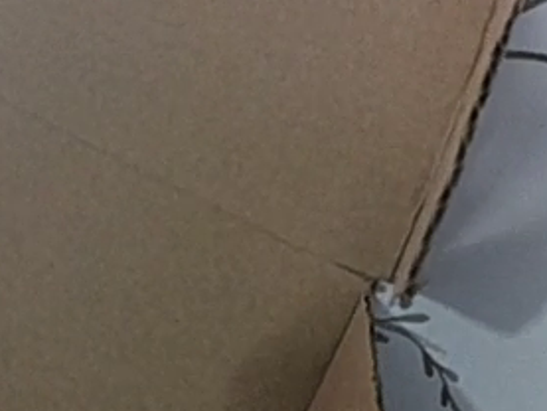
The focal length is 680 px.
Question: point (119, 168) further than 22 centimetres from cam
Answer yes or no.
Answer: No

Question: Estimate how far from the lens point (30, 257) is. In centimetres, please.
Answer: I'd say 14.4 centimetres.

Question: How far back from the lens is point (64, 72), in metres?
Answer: I'd say 0.147 metres.

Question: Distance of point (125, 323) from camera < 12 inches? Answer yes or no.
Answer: Yes

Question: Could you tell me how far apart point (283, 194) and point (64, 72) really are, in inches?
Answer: ~2.5 inches

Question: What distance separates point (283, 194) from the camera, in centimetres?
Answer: It's roughly 11.9 centimetres from the lens.

